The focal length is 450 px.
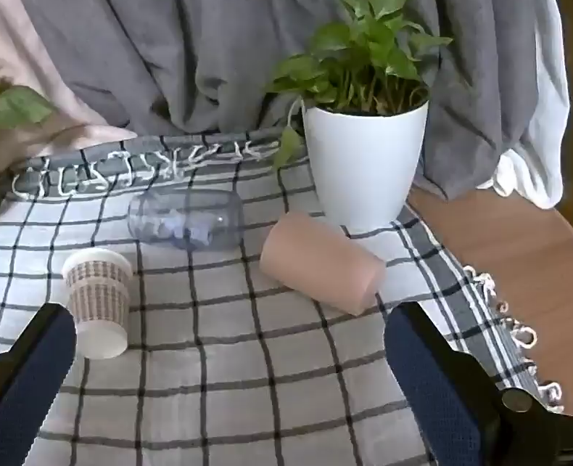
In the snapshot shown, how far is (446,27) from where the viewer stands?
0.47 meters

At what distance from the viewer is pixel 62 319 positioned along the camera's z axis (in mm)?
93

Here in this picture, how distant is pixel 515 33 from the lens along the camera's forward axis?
1.380 feet

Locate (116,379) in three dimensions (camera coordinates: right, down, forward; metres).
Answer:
(-0.155, 0.142, 0.384)

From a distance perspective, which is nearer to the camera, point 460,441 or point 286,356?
point 460,441

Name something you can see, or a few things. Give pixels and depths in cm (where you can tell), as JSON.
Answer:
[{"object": "cup", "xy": [98, 300], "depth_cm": 38.7}, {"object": "clear jar", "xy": [187, 220]}, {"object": "potted plant", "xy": [365, 123], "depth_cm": 42.2}]

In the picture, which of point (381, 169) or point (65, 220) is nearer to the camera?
point (381, 169)

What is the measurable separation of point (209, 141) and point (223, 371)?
35.6 cm

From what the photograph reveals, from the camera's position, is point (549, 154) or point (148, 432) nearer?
point (148, 432)

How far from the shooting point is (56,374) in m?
0.09

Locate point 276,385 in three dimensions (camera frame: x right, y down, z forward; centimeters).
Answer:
(-0.6, 13.6, 38.1)

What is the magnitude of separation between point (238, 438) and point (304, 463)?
0.06 metres

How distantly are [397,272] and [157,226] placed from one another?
26.9 centimetres

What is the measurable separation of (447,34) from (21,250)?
0.61m

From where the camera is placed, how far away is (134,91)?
561 mm

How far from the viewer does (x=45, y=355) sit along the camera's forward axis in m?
0.08

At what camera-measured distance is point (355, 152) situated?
0.45 meters

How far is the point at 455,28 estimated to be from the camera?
45.0 centimetres
